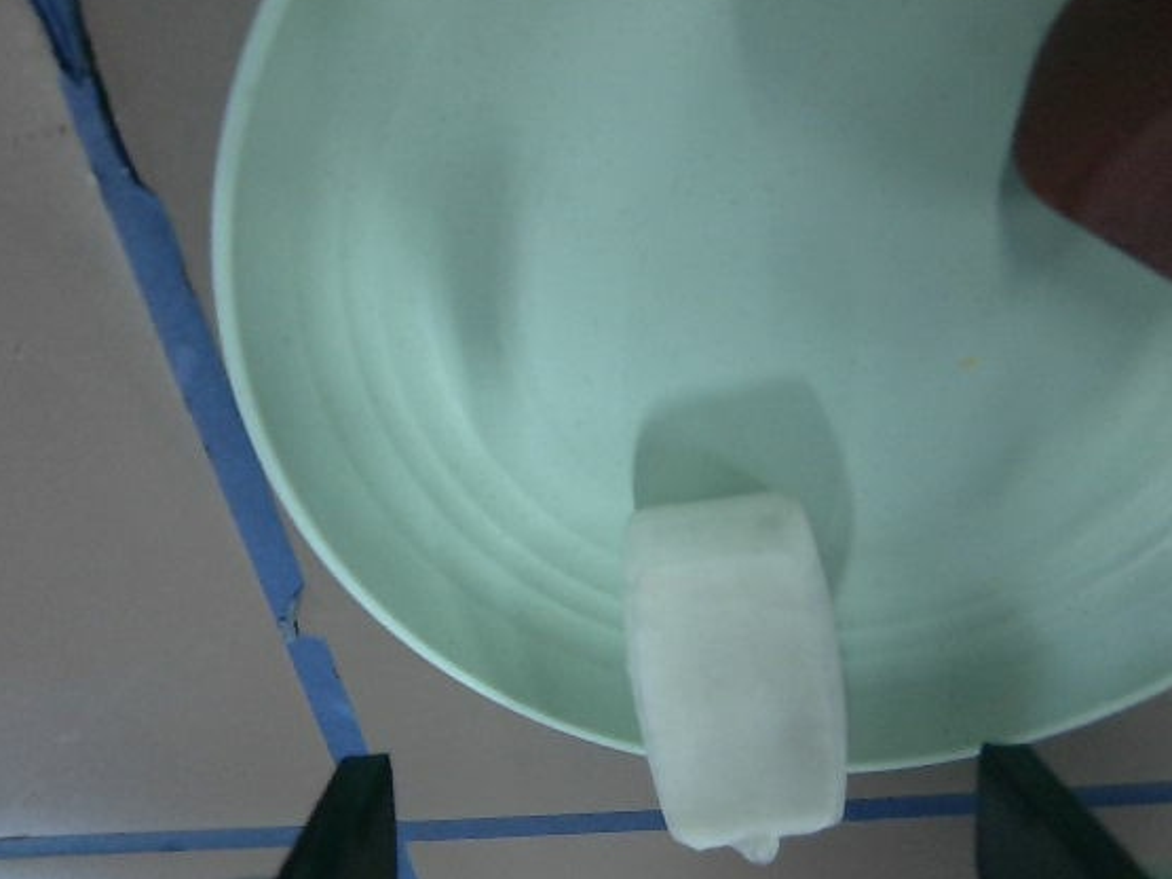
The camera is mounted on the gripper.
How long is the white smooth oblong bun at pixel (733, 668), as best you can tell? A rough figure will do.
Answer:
7 centimeters or so.
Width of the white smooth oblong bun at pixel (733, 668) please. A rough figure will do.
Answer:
That'd be about 4 centimeters.
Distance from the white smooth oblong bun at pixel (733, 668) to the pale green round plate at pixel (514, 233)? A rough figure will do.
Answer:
About 8 centimeters, straight-line.
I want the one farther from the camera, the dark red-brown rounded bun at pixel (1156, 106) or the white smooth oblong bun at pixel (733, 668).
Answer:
That would be the white smooth oblong bun.
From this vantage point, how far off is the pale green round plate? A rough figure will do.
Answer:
About 15 centimeters.
